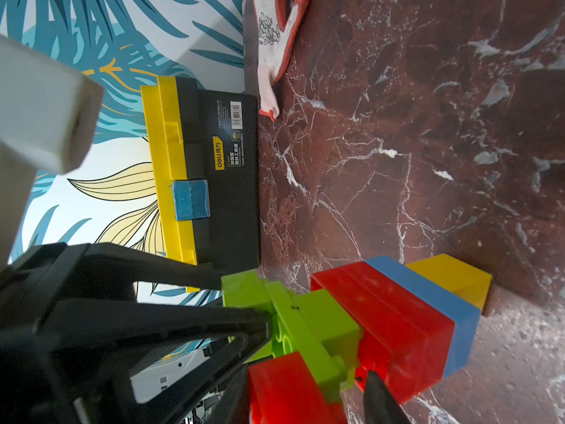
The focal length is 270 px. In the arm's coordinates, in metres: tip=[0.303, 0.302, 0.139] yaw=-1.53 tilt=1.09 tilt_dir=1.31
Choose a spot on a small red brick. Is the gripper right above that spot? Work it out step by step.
Small red brick: pixel (294, 408)
Going straight down, the gripper lands at: (371, 356)
Gap right in the image ≈ 0.012 m (measured parallel to the ground, though from here the point appears left of the landing spot)
Gap up in the image ≈ 0.005 m (measured parallel to the ground, though from here the point appears below the landing spot)
Image right, in the arm's axes = (cos(yaw), sin(yaw)) = (cos(-1.53), sin(-1.53)) = (0.041, -0.999)
Image up, in the arm's axes = (-sin(yaw), cos(yaw)) = (0.999, 0.041)
Move = gap right × image right + gap up × image up = 0.012 × (0.041, -0.999) + 0.005 × (0.999, 0.041) = (0.005, -0.012) m
New position = tip + move = (0.303, 0.302) + (0.005, -0.012) = (0.308, 0.290) m
Length of the move = √(0.005² + (-0.012)²) = 0.013 m
Lined up (within 0.02 m)? 0.013 < 0.02, so yes
